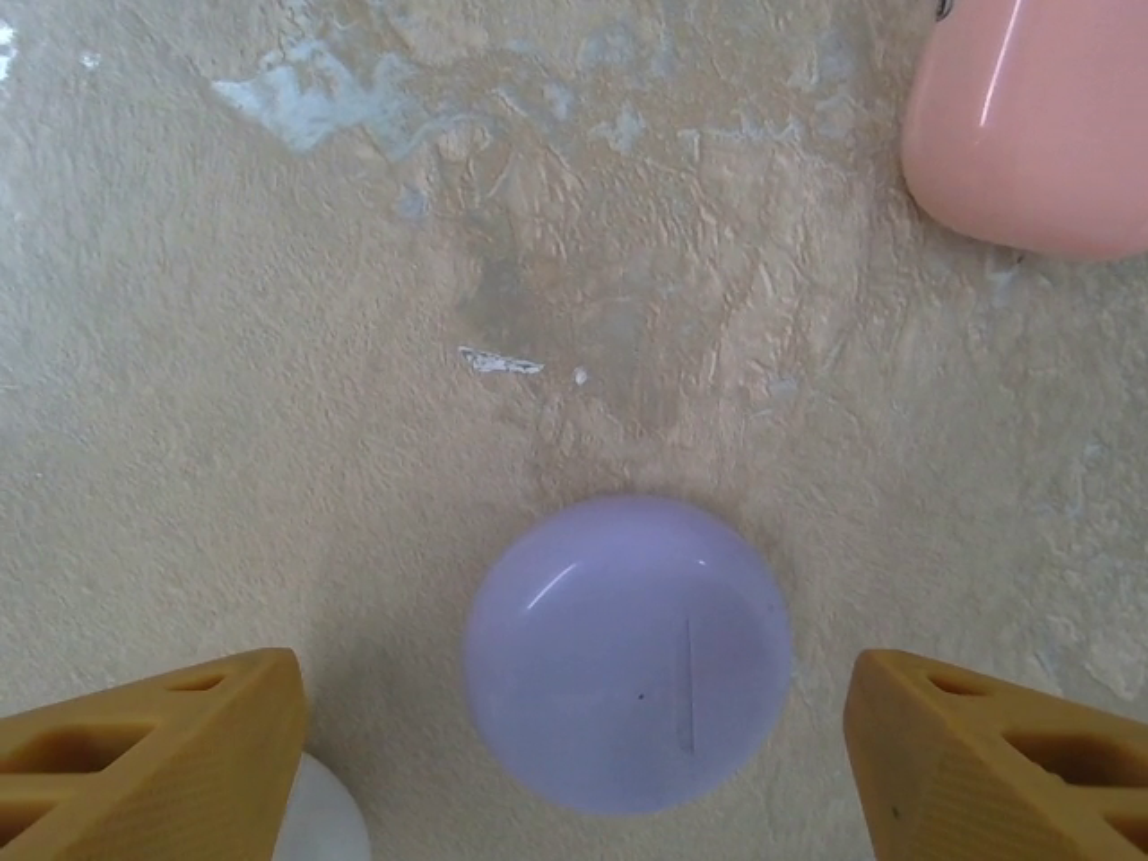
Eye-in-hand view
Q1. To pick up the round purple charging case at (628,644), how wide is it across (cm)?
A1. 4.7cm

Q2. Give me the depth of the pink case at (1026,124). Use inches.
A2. 3.5in

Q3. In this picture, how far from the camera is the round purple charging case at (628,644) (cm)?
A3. 9.7cm

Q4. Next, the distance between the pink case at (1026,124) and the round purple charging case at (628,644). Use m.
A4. 0.085m

